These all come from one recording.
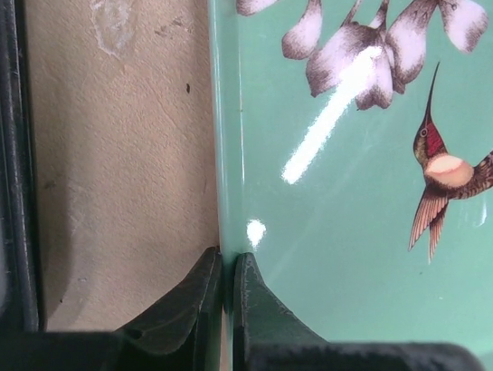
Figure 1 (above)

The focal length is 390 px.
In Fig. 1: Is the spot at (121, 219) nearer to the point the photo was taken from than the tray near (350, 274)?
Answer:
Yes.
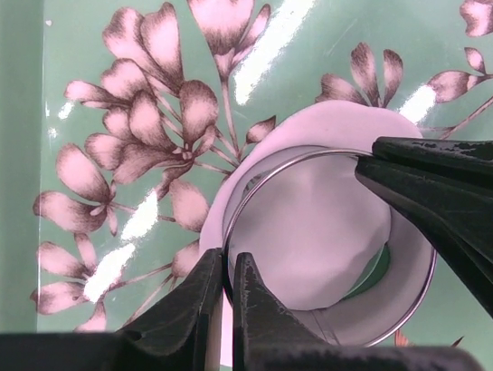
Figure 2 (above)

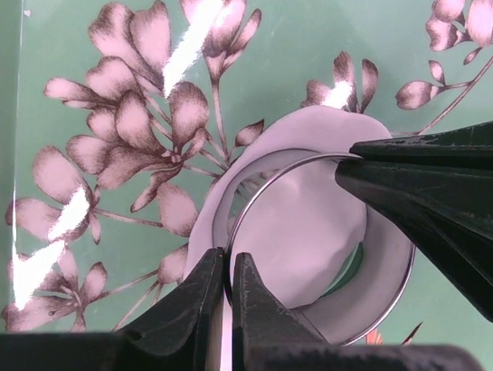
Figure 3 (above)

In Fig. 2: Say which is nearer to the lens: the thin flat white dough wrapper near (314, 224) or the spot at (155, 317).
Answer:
The spot at (155, 317).
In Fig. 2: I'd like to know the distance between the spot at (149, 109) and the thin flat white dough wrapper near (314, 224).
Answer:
3.4 in.
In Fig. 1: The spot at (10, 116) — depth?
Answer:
4.7 in.
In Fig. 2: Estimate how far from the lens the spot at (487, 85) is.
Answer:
6.9 in.
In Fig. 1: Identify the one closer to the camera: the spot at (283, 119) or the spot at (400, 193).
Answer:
The spot at (283, 119).
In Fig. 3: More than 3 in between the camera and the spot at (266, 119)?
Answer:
Yes.
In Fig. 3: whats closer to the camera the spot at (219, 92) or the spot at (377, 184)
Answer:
The spot at (377, 184).
